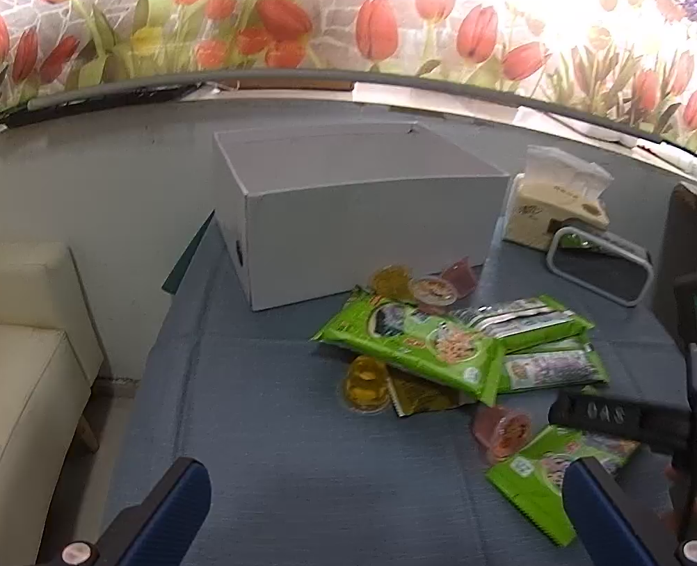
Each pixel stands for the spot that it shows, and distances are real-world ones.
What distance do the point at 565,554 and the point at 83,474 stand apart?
101.5cm

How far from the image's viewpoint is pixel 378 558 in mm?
221

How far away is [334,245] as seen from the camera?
39.7cm

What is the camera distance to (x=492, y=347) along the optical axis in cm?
32.9

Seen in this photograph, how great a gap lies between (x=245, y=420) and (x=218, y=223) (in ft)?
1.011

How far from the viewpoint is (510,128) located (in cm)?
65.1

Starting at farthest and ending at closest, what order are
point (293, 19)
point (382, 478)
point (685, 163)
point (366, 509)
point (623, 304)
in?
1. point (685, 163)
2. point (293, 19)
3. point (623, 304)
4. point (382, 478)
5. point (366, 509)

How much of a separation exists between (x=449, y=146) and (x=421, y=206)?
167 millimetres

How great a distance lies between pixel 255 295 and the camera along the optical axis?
0.392m

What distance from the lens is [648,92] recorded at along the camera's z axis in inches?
22.05

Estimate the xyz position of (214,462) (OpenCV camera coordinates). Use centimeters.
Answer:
(-9.6, 12.2, 27.1)

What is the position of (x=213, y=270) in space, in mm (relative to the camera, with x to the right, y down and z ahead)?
(-148, -16, 454)

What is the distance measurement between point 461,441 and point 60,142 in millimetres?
792

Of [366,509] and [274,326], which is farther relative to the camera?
[274,326]

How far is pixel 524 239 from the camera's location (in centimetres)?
55.1

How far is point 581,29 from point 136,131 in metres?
0.730

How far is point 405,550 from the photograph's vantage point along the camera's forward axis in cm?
22.6

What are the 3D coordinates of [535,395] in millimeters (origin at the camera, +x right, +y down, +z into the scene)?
(163, 97, 339)

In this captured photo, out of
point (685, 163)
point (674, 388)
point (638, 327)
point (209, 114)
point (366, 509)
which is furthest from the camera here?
point (685, 163)

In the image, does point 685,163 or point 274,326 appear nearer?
point 274,326

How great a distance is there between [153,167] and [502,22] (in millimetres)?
601

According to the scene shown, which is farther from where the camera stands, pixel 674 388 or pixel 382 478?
pixel 674 388

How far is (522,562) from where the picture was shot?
0.711 ft
